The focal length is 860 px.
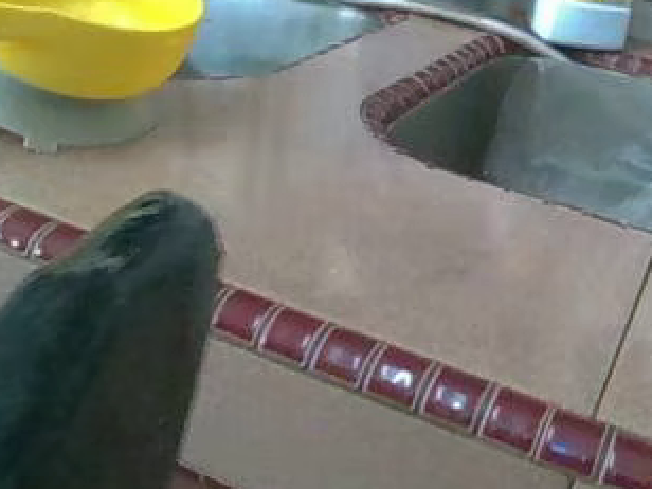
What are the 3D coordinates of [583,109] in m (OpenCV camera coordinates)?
(0.201, -0.106, 0.647)

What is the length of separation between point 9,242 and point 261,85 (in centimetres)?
21.1

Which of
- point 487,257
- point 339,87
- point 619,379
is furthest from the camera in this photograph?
point 339,87

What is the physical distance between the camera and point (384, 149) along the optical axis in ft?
1.421

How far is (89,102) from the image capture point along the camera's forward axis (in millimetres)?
386

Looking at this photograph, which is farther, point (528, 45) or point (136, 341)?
point (528, 45)

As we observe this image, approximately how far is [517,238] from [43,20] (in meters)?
0.210

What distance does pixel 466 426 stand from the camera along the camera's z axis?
0.836 feet

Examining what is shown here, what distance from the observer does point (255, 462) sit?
31.0cm

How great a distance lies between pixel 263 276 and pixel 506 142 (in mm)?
396

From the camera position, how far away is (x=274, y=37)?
79.3 centimetres

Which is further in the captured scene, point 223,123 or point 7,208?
point 223,123

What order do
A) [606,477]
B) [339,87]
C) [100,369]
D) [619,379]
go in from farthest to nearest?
1. [339,87]
2. [619,379]
3. [606,477]
4. [100,369]

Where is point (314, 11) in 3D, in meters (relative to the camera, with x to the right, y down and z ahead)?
(-0.010, -0.210, 0.764)

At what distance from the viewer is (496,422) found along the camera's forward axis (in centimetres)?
25.3

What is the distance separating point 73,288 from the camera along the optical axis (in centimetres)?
7.4

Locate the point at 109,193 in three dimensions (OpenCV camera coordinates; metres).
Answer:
(-0.087, -0.021, 0.358)

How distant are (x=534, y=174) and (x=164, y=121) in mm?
330

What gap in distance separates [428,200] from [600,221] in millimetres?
79

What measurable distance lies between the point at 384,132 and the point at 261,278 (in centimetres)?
18.8

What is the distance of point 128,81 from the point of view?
1.255ft

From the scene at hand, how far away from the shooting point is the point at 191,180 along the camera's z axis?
1.233ft

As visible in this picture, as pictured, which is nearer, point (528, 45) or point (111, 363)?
point (111, 363)
